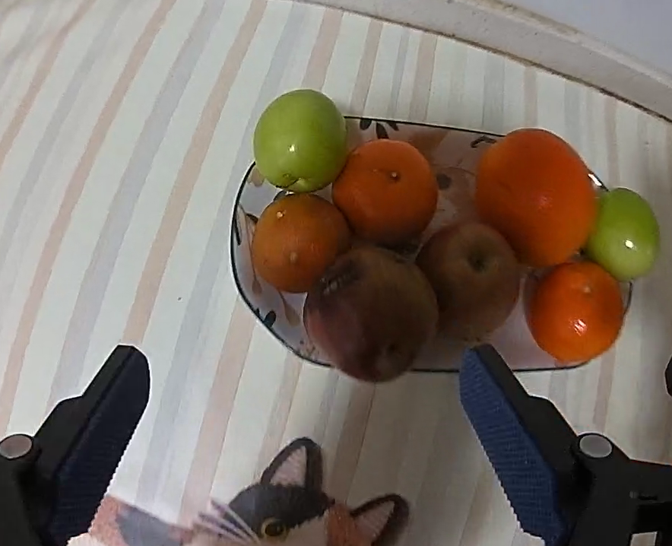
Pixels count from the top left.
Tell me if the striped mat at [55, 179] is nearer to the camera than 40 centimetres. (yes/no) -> yes
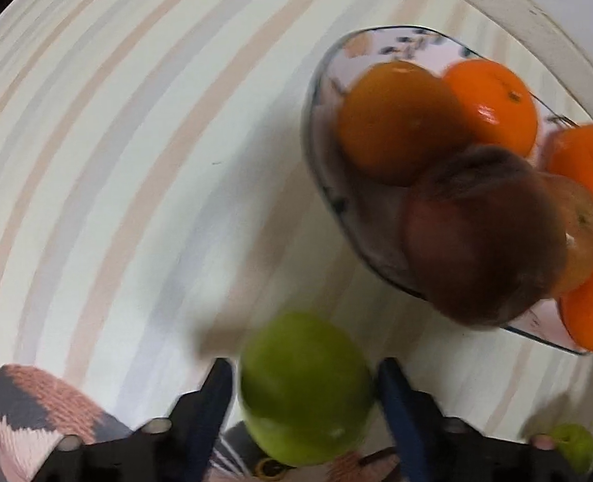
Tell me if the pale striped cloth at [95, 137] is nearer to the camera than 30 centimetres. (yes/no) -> yes
